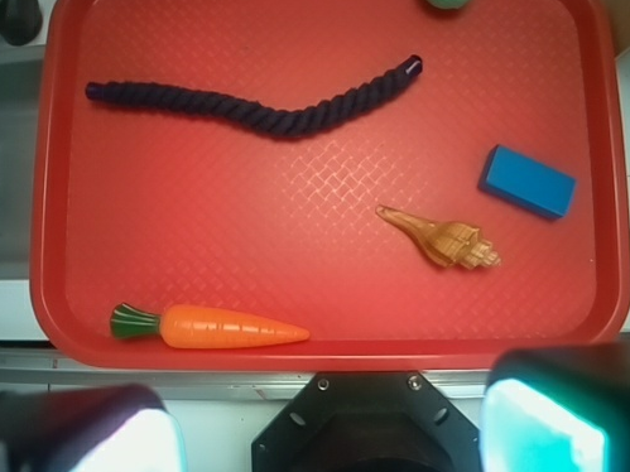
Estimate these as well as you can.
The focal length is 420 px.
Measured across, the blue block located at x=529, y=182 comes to 0.032 m.
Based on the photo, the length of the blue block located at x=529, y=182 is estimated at 0.064 m.
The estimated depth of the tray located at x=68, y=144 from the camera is 0.284 m.
